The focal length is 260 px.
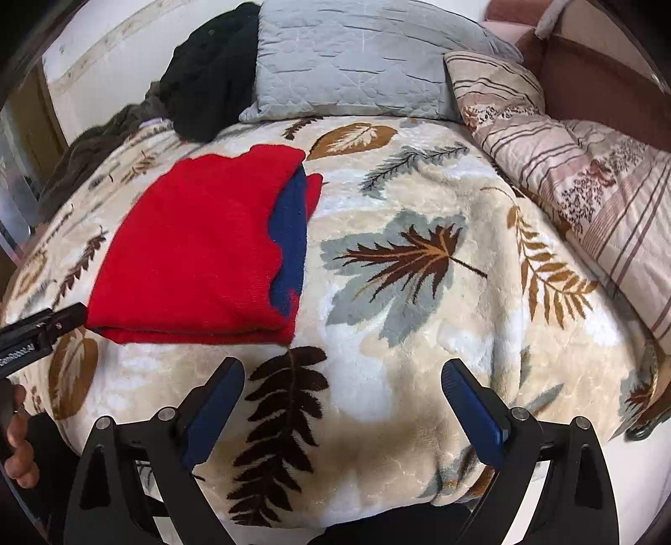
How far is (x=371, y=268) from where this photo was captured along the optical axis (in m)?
0.208

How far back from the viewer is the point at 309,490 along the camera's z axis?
12.6cm

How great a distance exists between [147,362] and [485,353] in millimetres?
261

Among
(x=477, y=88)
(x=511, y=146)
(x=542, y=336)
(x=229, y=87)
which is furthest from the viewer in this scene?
(x=229, y=87)

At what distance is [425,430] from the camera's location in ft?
0.449

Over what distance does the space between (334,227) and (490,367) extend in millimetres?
182

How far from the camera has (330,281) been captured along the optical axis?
20.3 centimetres

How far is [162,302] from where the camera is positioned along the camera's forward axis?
0.459 feet

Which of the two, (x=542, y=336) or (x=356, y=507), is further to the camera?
(x=542, y=336)

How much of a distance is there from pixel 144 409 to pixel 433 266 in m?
0.261

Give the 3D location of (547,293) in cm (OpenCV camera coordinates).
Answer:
(18.8, 0.6, 17.9)

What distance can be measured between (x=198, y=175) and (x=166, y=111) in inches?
22.90

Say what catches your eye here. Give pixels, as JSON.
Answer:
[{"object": "grey pillow", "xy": [357, 59]}]

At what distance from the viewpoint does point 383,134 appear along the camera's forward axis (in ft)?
1.219

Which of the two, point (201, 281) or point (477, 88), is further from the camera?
point (477, 88)

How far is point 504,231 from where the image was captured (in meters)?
0.190

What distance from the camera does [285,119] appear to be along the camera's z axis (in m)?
0.449

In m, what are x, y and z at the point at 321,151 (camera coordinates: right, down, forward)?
(-0.028, -0.203, 0.350)
